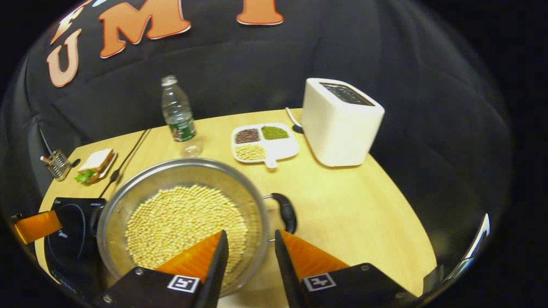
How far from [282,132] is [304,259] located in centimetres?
38.0

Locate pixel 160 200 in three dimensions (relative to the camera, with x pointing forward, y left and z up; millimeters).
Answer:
(260, 207, -98)

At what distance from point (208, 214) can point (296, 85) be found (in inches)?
21.69

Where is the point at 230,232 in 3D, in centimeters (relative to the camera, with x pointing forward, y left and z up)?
(23.0, 6.2, -13.5)

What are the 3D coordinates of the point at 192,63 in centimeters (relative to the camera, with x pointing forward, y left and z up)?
(44.5, 24.9, 33.6)

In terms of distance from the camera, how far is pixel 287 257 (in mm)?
94

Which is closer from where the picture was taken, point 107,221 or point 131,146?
point 107,221

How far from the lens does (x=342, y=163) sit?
340 mm

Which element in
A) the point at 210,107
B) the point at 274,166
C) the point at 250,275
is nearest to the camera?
the point at 250,275

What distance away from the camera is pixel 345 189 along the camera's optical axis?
31.6 cm

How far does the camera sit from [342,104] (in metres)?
0.267

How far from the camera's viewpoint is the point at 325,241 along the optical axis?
234mm

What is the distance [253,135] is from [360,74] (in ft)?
1.810

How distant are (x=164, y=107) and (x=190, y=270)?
0.346 meters

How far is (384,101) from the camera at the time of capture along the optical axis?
0.646 m

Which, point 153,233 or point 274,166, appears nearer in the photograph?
point 153,233

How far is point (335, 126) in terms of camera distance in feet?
0.953

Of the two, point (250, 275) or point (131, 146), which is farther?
point (131, 146)

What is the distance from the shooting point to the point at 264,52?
1.574ft

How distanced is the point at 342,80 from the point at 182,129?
2.001 ft

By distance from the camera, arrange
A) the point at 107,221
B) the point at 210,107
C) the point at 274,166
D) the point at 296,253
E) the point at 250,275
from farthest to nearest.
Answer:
the point at 210,107 > the point at 274,166 > the point at 107,221 > the point at 250,275 > the point at 296,253

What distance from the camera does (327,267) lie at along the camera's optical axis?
76mm

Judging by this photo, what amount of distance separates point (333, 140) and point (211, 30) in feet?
1.665
